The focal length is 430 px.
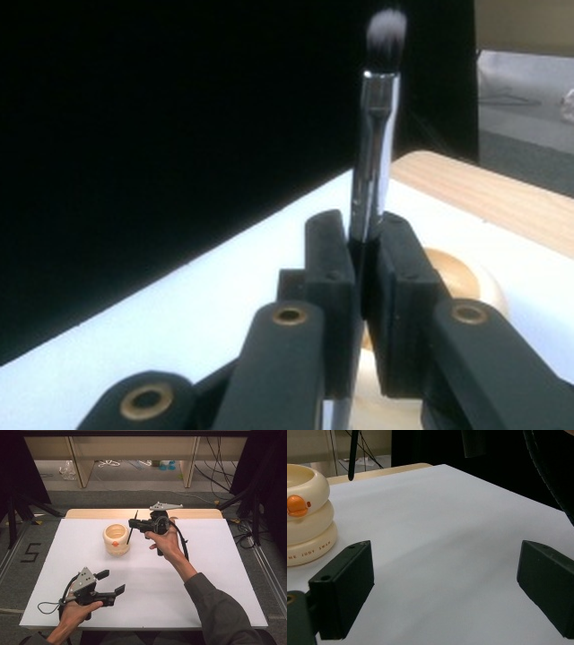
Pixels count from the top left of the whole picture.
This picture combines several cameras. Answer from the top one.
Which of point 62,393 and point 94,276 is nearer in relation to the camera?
point 62,393

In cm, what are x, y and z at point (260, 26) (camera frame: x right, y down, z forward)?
(-6.7, -48.1, 111.2)

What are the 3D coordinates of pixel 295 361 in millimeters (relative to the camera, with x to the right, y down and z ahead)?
(1, 20, 60)

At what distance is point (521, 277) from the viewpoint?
0.34 meters

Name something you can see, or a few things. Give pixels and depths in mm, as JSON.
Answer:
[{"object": "brush", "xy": [373, 158], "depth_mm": 83}]

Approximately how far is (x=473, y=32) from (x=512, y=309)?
1223 mm

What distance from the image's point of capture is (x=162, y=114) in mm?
1046

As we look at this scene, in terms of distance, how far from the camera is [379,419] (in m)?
0.22

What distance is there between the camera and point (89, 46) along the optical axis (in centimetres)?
93.3

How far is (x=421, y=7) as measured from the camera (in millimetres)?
1280

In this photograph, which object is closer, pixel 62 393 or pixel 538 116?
pixel 62 393

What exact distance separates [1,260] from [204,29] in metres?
0.68

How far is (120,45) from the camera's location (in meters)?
0.96

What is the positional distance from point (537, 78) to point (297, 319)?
2783 millimetres

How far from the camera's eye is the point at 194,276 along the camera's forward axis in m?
0.47

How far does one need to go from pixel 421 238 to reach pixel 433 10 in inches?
43.94

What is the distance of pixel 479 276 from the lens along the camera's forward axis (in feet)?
0.73

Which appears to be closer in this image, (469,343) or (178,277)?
(469,343)
